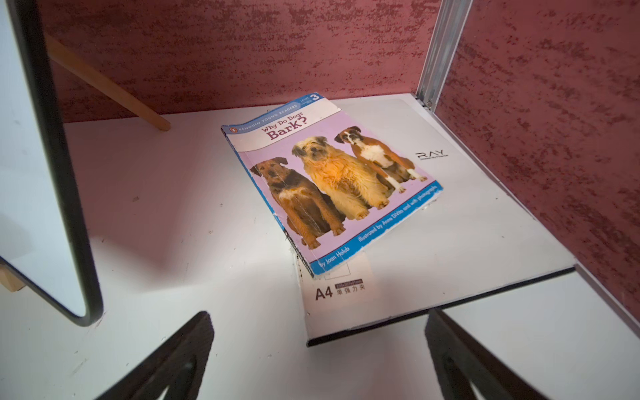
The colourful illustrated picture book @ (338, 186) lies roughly 15 cm from the fingertips.
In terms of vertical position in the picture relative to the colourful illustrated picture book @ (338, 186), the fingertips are further down.
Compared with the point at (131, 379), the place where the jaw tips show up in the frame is higher.
